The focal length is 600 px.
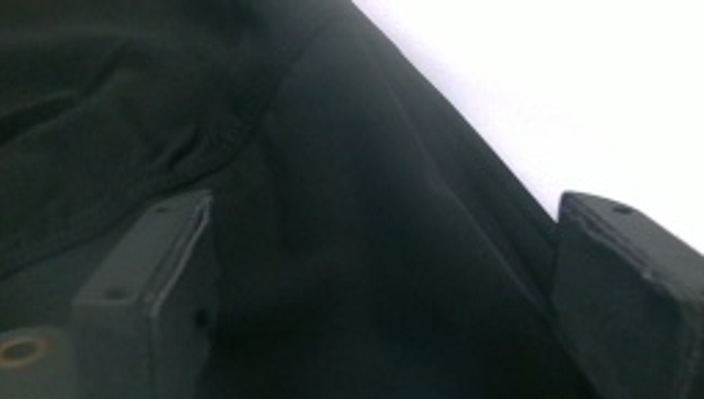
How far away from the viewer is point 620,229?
0.085 m

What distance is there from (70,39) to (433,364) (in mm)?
139

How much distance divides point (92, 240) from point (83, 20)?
0.256 feet

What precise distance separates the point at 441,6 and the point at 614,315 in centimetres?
12.9

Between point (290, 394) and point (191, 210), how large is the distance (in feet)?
0.151

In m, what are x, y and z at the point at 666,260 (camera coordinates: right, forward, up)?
(0.039, 0.076, -0.008)

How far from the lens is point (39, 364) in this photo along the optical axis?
0.061 metres

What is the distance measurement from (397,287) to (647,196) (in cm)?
7.7

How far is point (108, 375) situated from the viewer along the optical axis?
0.202ft

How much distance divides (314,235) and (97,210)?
0.055m

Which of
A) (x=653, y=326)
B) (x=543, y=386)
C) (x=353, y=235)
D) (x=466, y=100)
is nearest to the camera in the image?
(x=653, y=326)

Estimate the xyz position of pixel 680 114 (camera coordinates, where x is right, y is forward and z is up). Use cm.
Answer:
(9.1, 16.8, 2.4)

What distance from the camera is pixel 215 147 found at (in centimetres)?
15.7

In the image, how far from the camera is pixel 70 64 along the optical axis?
17.0 centimetres

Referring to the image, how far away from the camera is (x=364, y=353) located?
11.7cm

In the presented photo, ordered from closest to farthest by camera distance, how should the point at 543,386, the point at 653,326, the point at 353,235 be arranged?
the point at 653,326 → the point at 543,386 → the point at 353,235

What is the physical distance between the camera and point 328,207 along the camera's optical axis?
5.48 inches

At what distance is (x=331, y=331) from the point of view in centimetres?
12.1

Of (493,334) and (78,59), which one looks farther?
(78,59)

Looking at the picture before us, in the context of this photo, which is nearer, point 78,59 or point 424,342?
point 424,342

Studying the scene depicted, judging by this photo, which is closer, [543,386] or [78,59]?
[543,386]

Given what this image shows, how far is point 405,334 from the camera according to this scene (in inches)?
4.65

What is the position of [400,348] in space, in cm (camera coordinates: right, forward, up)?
(0.9, 11.6, -2.9)
